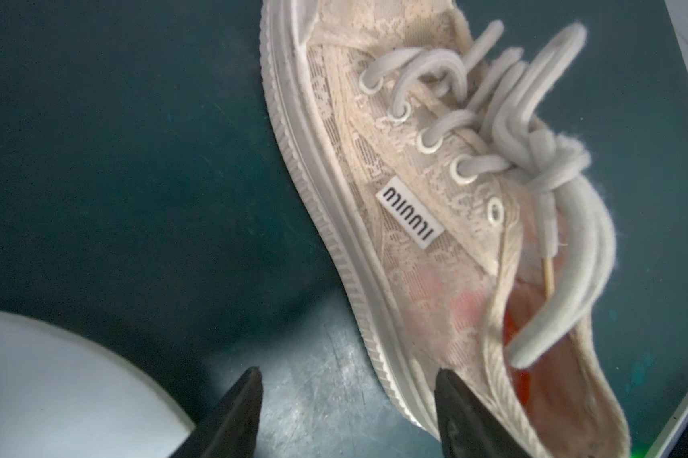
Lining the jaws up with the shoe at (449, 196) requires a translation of 4 cm to the right and 5 cm up.
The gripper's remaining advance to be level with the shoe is 4 cm.
